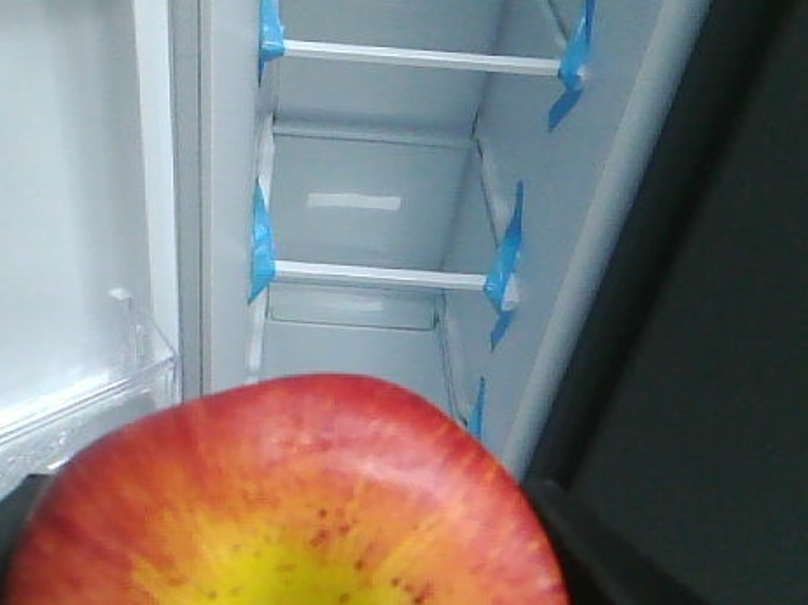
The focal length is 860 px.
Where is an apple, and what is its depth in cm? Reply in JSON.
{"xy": [287, 572], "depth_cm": 8.7}
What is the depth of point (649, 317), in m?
0.742
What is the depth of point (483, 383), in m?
1.092
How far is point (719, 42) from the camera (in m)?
0.622
